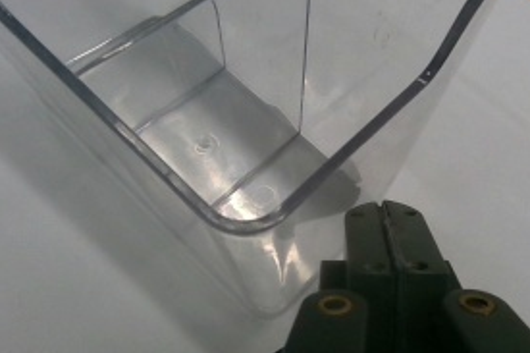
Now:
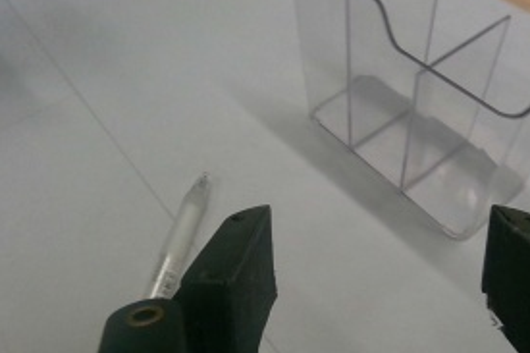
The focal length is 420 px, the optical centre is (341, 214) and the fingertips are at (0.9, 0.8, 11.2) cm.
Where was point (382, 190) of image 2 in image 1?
[153, 231]
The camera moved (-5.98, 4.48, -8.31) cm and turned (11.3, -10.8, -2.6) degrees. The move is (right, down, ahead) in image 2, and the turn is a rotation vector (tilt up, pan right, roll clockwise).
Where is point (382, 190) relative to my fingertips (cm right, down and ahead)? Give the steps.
In image 1: (153, 231)
Lens distortion: small
Corrected for the turn = (153, 231) rotated by (-11.3, 10.8, 2.6) degrees = (236, 306)
Shift in x = 236 - 382 = -146 px
Pixels from centre = 236 - 341 = -105 px
Depth = (focal length × move right - pixels from centre × move ahead) / shift = (420 × (-5.98) - (-105) × (-8.31)) / (-146) = (-2511.6 - 872.55) / (-146) = -3384.15 / (-146) = 23.2 cm
Right of the camera = (x - centre x) × depth / focal length = (382 - 341) × 23.2 / 420 = 2.3 cm
Down from the camera = (y - centre y) × depth / focal length = (190 - 214) × 23.2 / 420 = -1.3 cm
From the fingertips = (right, down, depth) - fingertips = (2.3, -1.3, 23.2) - (0.9, 0.8, 11.2) = (1.4, -2.1, 12.0) cm
Between the fingers? no
